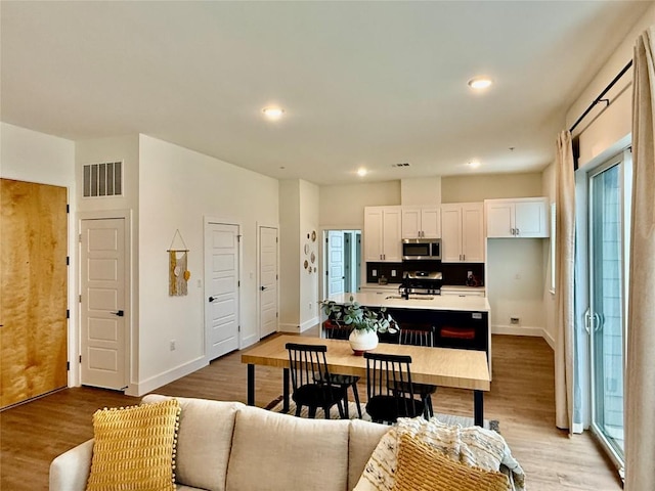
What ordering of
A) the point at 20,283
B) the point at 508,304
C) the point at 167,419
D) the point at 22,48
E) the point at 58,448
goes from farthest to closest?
the point at 508,304
the point at 20,283
the point at 58,448
the point at 22,48
the point at 167,419

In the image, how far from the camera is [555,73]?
2.96 meters

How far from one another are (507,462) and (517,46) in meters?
2.44

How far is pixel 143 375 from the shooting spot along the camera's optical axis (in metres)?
4.46

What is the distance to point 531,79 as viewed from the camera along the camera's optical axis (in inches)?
121

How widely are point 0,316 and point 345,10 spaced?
4.38 m

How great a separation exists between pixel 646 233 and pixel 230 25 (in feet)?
7.80

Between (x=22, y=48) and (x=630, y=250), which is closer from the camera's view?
(x=630, y=250)

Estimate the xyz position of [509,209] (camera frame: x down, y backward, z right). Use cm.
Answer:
(-61, -662, 306)

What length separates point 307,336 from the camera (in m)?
7.14

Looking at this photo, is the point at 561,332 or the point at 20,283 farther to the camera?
the point at 20,283

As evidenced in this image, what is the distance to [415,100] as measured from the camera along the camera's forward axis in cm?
350

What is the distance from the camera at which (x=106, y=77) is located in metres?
2.97

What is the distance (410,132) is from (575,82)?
1714 mm

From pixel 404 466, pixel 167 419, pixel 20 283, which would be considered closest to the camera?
pixel 404 466

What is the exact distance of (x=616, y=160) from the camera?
2.90 metres

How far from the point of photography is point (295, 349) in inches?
125

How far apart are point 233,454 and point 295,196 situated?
19.1ft

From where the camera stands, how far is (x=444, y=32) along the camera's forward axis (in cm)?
238

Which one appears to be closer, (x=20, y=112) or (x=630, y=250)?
(x=630, y=250)

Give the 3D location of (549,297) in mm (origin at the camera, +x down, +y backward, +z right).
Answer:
(860, -6535, 3687)

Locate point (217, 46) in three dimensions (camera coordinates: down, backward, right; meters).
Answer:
(-1.28, -2.53, -0.71)

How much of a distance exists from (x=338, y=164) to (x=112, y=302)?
368 cm
